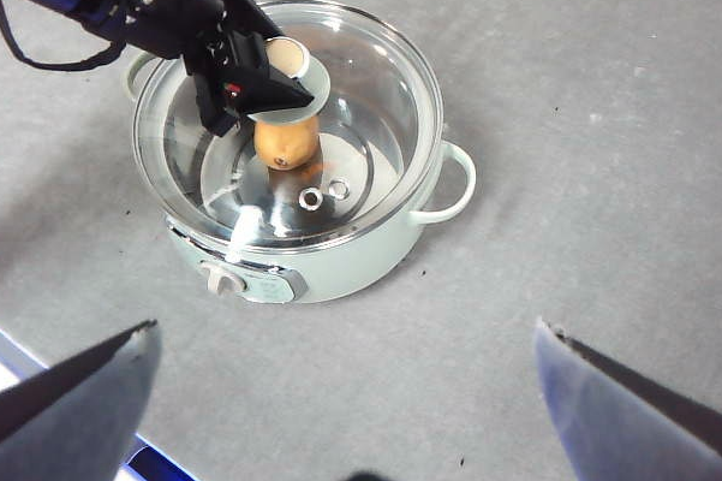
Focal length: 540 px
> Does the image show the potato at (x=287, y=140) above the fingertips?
yes
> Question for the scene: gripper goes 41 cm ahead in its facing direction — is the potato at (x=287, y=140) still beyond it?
no
